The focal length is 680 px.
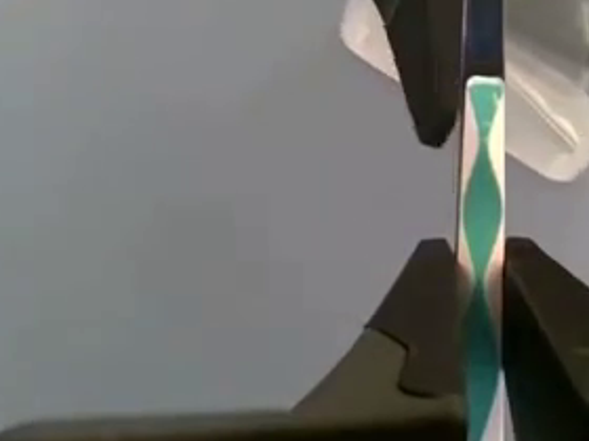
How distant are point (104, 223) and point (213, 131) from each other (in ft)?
0.257

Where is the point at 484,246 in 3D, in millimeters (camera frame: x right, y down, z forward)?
(28, 4, 97)

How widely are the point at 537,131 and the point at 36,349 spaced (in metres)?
0.286

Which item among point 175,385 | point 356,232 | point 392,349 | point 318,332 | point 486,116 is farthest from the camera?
point 356,232

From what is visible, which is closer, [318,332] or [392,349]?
[392,349]

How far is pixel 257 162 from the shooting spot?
34.7 cm

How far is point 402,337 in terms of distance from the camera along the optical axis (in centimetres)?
7.4

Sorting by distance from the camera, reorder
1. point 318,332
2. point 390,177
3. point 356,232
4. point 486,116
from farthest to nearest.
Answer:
point 390,177 > point 356,232 > point 318,332 > point 486,116

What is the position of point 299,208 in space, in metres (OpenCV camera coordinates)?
(0.004, -0.006, 0.337)

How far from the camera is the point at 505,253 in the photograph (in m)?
0.097

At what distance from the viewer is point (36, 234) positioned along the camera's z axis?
0.289m

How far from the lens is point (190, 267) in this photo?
299mm

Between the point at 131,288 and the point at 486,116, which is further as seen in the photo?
the point at 131,288

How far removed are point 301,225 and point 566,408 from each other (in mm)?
270

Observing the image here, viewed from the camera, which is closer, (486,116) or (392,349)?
(392,349)

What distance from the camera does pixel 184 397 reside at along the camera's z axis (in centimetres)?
26.4

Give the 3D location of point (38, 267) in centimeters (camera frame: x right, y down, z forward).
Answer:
(-9.5, 1.7, 28.0)

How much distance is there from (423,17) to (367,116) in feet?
0.892

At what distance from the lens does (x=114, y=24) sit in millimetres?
379

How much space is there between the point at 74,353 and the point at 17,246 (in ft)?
0.166

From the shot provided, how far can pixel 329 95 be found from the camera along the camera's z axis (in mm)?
396

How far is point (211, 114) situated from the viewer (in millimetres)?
358

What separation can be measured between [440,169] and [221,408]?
190 millimetres
